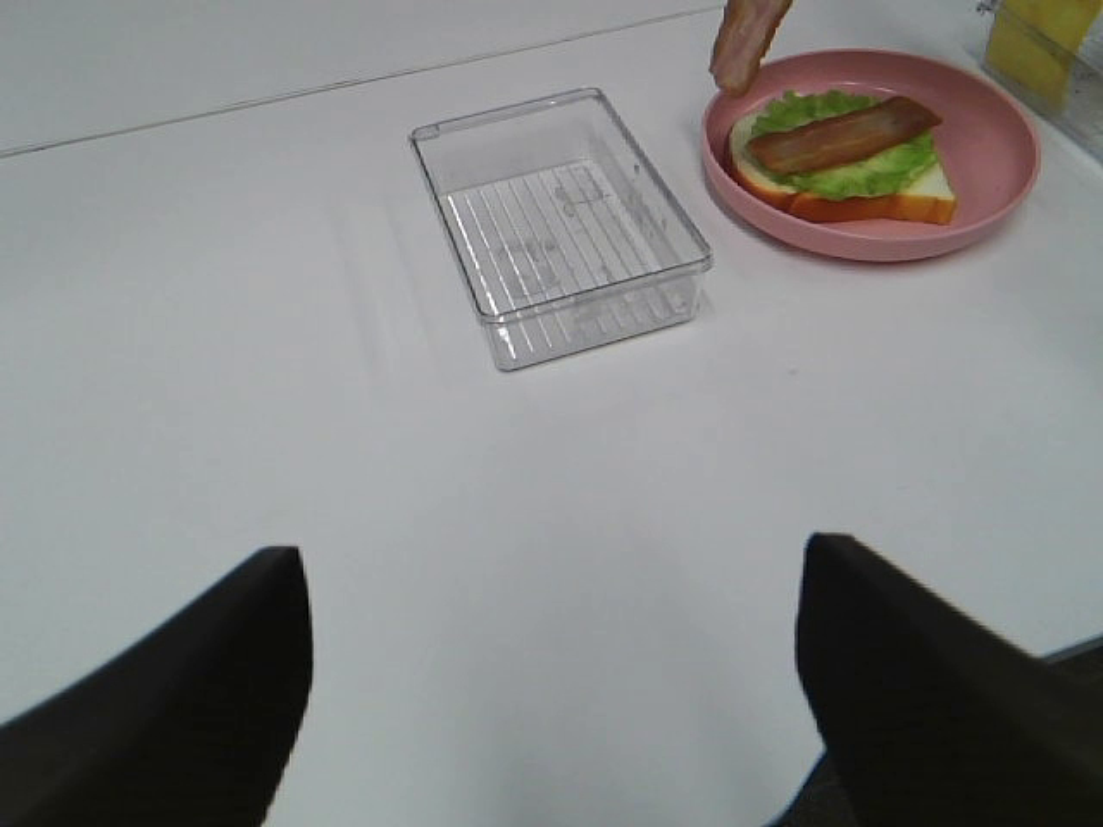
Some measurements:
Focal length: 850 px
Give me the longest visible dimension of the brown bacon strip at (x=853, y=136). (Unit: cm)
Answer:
12.3
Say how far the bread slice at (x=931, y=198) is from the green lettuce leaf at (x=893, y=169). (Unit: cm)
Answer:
3.0
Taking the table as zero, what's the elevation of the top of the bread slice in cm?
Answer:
2.5
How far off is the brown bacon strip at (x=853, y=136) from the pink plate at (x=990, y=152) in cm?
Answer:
9.5
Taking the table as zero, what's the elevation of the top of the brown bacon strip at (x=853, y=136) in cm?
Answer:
3.6
